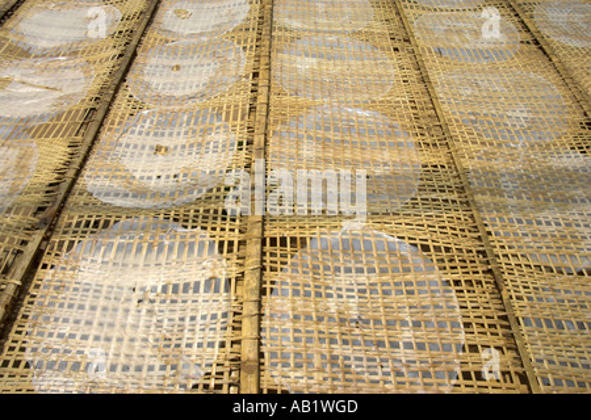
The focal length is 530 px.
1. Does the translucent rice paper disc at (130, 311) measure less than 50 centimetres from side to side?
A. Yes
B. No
A
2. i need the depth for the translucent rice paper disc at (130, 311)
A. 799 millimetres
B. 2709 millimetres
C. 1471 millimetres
A
